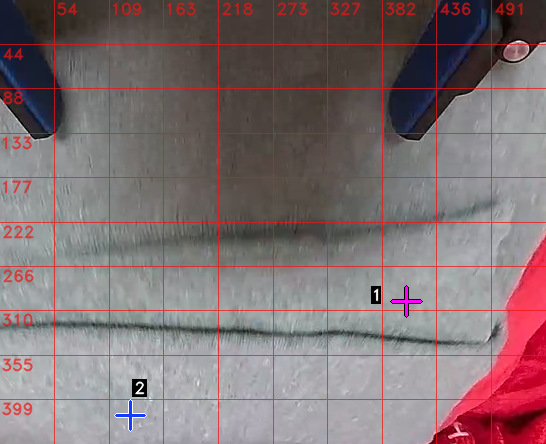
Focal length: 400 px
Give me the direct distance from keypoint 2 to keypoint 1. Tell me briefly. My estimate is 153 mm.
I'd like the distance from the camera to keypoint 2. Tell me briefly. Looks like 186 mm.
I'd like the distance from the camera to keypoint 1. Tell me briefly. I'd estimate 152 mm.
